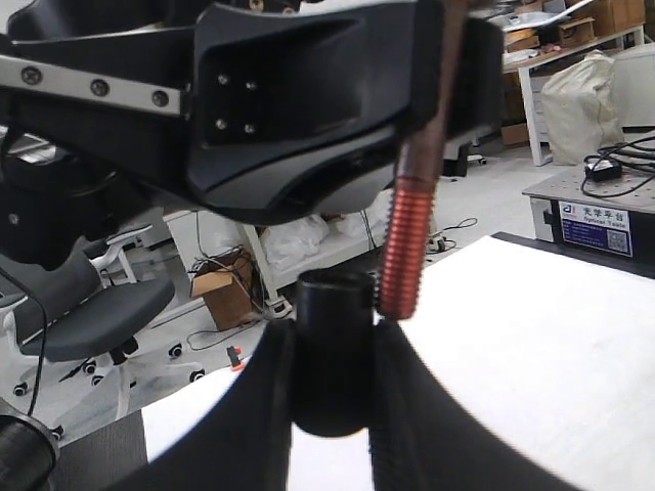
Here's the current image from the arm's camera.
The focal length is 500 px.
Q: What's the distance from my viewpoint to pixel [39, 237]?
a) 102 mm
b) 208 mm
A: b)
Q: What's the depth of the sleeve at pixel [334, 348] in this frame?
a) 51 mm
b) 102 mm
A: b)
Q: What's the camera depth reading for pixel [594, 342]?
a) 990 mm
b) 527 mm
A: b)
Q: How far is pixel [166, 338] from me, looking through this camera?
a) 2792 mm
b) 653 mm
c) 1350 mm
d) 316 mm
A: a)
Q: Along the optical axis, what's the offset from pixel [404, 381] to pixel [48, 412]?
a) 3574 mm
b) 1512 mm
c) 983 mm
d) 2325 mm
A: d)
